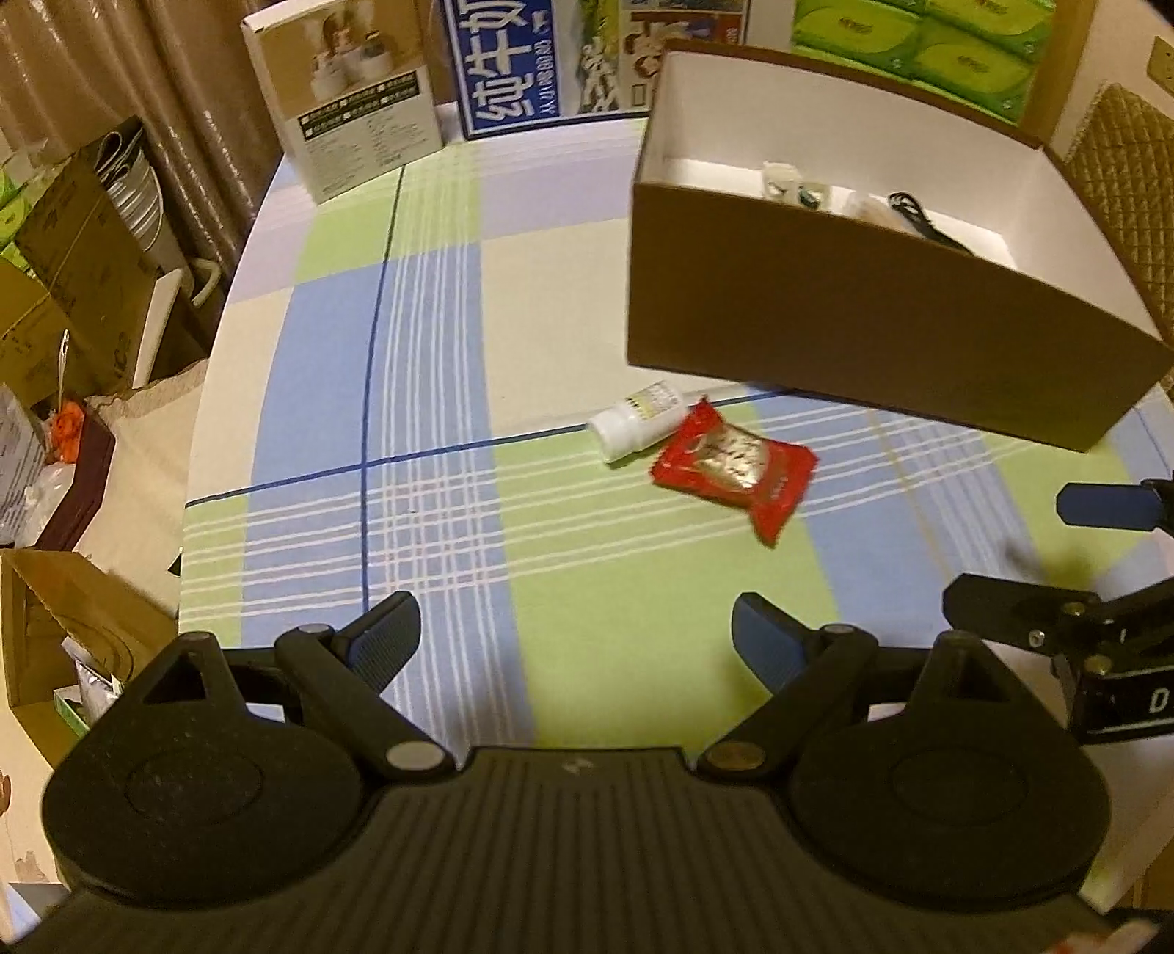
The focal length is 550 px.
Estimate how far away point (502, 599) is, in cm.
24.3
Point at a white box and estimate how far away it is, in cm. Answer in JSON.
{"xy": [340, 67], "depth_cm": 31.4}
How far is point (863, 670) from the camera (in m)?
0.08
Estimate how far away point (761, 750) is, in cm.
6.1
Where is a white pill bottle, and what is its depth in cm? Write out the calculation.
Location: (654, 412)
Edges: (598, 441), (684, 398)
Span in pixels = sqrt((684 - 598)^2 + (441 - 398)^2) = 96 px
Physical span ≈ 4.8 cm
Depth = focal length * physical span / span in pixels = 550 * 4.8 / 96 = 27.5 cm
